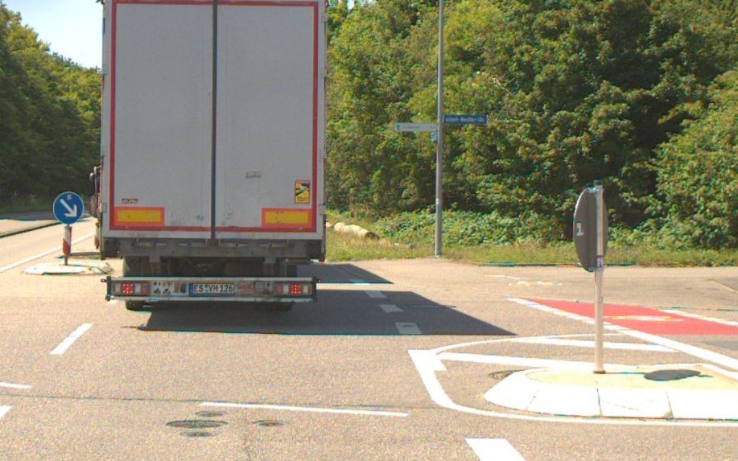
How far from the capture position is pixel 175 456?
7434mm

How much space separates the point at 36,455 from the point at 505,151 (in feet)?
92.6

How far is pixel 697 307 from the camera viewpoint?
19.3 m

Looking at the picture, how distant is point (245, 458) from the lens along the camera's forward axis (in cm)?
749

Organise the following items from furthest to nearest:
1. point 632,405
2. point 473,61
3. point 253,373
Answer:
point 473,61 > point 253,373 > point 632,405

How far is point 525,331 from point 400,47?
127 feet

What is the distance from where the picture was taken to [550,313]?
1746 centimetres

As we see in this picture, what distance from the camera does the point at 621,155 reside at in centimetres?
3249

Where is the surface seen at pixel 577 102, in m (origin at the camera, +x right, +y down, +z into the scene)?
(5.15, -3.06, 33.04)

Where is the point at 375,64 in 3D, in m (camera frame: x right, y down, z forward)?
(0.26, -6.70, 55.17)

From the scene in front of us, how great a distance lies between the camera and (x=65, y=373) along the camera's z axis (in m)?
10.8

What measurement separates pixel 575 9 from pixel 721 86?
13.1 ft

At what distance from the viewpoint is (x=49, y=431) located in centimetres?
822

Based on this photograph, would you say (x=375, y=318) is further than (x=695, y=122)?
No

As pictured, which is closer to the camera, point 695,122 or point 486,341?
point 486,341

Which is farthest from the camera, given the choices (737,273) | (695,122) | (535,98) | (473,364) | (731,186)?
(535,98)

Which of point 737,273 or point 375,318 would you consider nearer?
point 375,318

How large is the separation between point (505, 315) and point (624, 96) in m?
16.7

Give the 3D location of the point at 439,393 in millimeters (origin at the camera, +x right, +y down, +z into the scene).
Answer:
(520, 1168, 9991)

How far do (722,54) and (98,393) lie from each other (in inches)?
995

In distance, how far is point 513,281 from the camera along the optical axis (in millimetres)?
23200

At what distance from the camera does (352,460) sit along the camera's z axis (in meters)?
7.54

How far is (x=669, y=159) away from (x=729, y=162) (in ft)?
6.33
